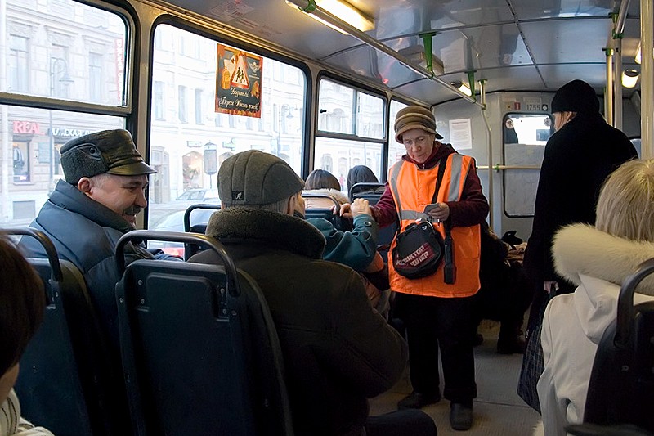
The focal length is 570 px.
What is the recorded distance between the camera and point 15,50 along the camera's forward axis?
2.43 metres

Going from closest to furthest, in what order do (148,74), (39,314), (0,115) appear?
(39,314) → (0,115) → (148,74)

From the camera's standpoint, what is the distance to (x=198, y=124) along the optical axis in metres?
3.41

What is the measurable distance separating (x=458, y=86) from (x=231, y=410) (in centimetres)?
532

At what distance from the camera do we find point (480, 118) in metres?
7.04

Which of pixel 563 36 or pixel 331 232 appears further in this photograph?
pixel 563 36

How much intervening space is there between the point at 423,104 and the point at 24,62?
5.34 metres

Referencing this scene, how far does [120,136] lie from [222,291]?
103 centimetres

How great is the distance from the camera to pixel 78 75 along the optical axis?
268 cm

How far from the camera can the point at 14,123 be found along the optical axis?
8.00 feet

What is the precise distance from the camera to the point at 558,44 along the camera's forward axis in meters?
4.64

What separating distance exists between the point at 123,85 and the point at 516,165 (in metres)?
5.28

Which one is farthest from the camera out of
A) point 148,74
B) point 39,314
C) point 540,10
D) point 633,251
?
point 540,10

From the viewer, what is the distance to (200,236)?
52.7 inches

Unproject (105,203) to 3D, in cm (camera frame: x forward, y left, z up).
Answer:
(205, 79, 5)

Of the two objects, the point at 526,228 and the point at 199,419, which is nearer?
the point at 199,419

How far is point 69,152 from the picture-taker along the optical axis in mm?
2008

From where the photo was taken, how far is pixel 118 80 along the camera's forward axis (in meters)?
2.88

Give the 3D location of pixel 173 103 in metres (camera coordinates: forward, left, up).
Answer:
(3.22, 0.86, 0.64)

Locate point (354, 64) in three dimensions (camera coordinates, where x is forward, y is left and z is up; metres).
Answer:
(4.75, -0.23, 1.27)

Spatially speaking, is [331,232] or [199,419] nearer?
[199,419]

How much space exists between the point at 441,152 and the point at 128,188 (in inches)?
56.6

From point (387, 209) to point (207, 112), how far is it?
1.30m
